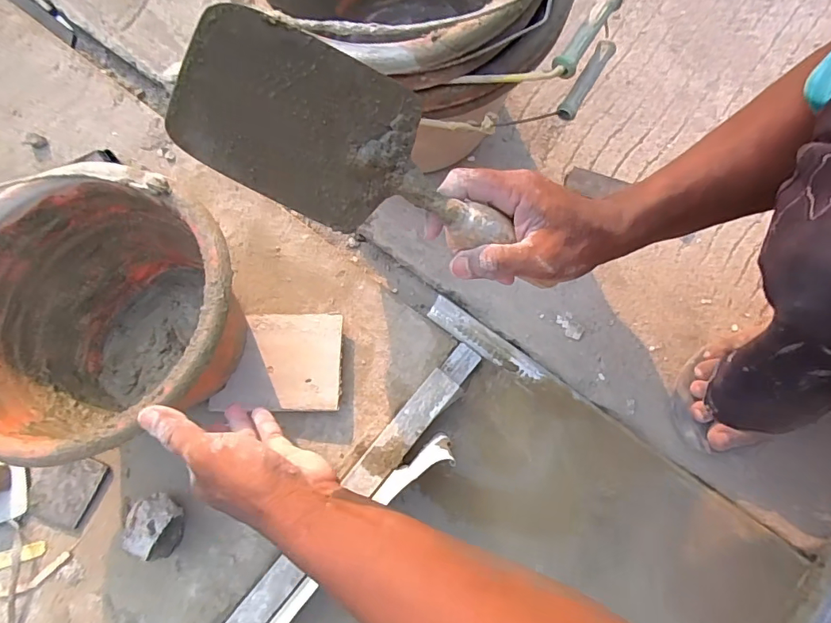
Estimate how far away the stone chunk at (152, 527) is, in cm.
45.4
